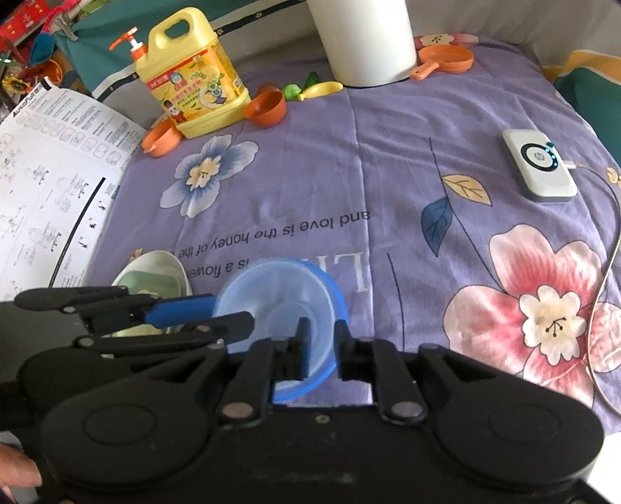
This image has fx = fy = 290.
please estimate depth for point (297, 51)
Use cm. 46.7 cm
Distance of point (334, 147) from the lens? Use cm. 33.3 cm
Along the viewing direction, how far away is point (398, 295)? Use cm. 22.1 cm
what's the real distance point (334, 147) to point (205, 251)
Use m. 0.197 m
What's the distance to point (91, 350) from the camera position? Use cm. 9.1 cm
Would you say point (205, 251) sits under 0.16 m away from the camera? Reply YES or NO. NO
